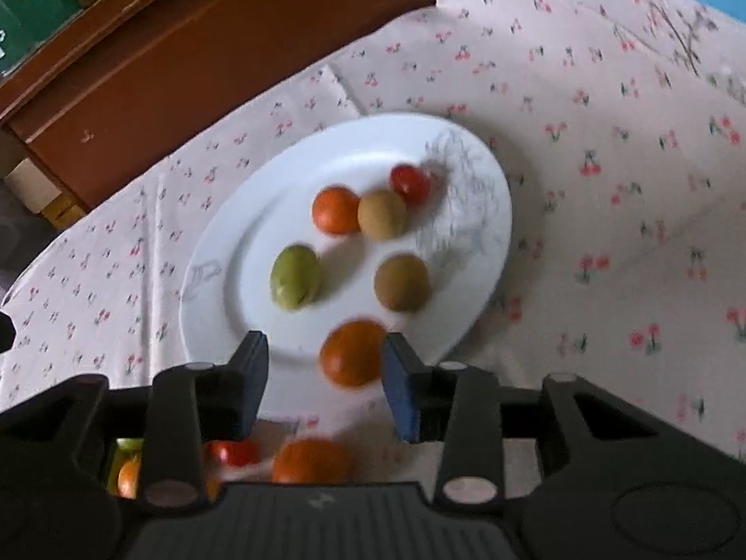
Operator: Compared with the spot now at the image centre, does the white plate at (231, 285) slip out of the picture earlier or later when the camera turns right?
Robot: Earlier.
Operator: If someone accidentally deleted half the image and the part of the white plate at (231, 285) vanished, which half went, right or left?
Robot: Left.
